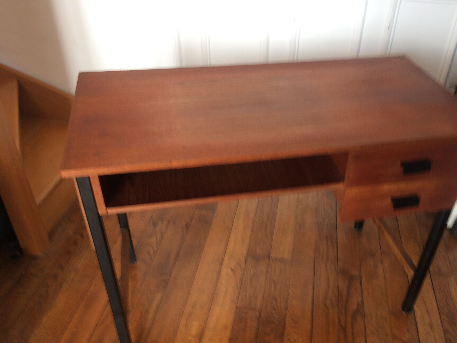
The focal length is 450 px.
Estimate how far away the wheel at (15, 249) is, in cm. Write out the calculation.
Edge pixels: (13, 240), (15, 259)
Real size: about 7.2 cm
Apparent size = sqrt((15 - 13)^2 + (259 - 240)^2) = 19 px
Depth = focal length * real size / apparent size = 450 * 7.2 / 19 = 170.5 cm
